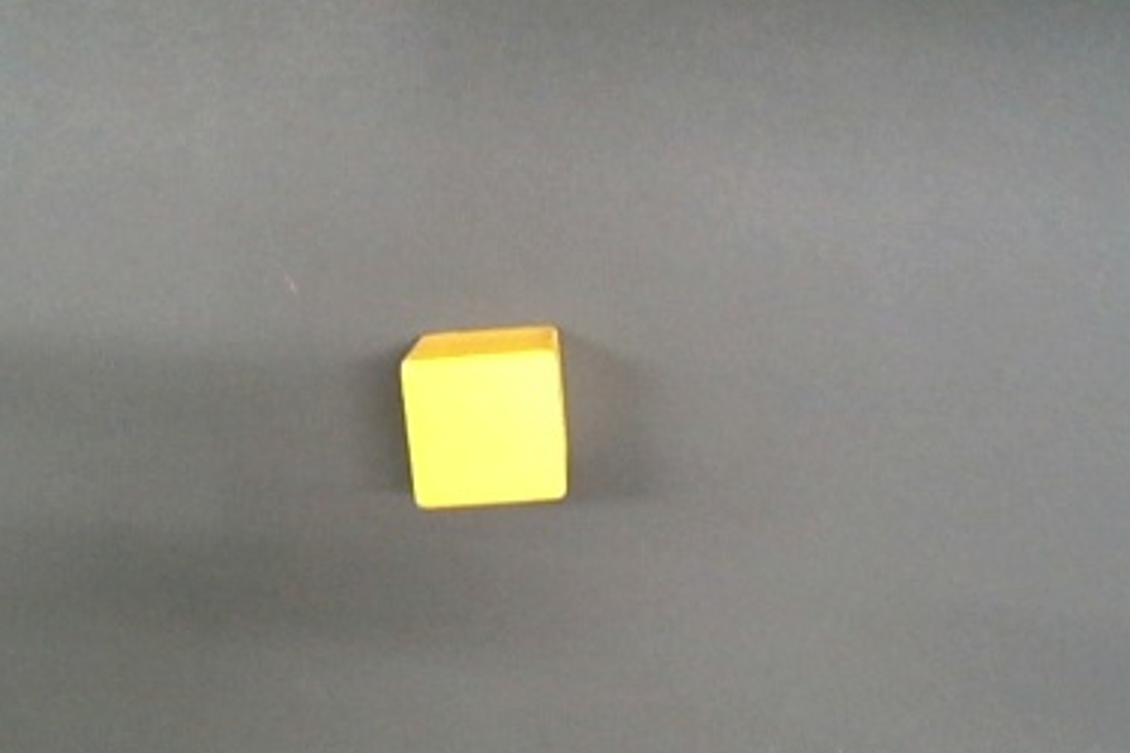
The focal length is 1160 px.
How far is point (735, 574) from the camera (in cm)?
43.4
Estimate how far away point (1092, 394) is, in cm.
41.6
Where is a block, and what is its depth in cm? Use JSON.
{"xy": [484, 406], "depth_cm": 37.1}
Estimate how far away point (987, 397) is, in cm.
41.7
